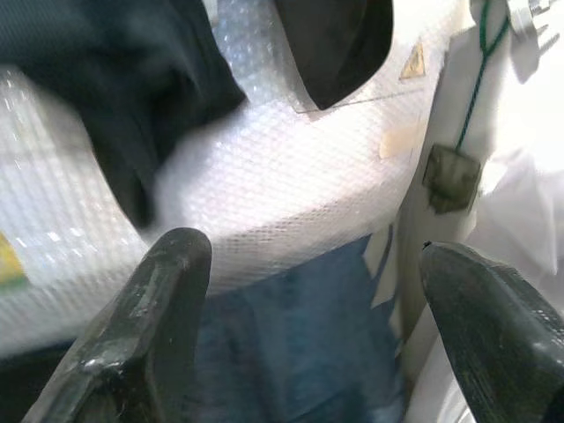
Between point (256, 214) and point (252, 300), how far is it? Measure in mm.

~108 mm

Point (256, 214) and point (489, 195): which is further from the camera?

point (489, 195)

Estimate depth: point (324, 145). Measure in mm.

~353 mm

How far back from the lens is point (219, 226)? Measure in mm.

~328 mm

How far is point (455, 252) from me, looking through this camera? Measure in mm.

~85 mm

